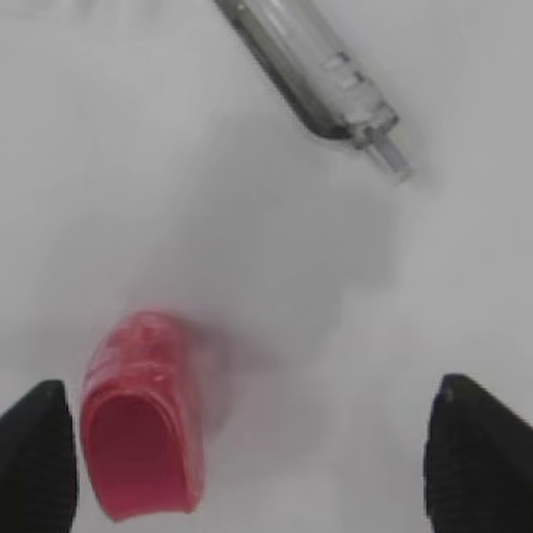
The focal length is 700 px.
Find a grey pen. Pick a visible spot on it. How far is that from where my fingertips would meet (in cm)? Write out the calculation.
Where the fingertips would meet: at (246, 398), depth ≈ 12.1 cm
Grey pen: at (296, 44), depth ≈ 13.8 cm
Forward = object depth − fingertip depth = 13.8 − 12.1 = 1.7 cm
Right of the fingertips ≈ 1.0 cm
Down from the fingertips ≈ -6.6 cm
Distance = √(forward² + right² + down²) = √(1.7² + 1.0² + (-6.6)²) = 6.9 cm
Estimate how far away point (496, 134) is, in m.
0.151
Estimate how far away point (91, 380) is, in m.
0.132
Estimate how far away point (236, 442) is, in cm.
16.6
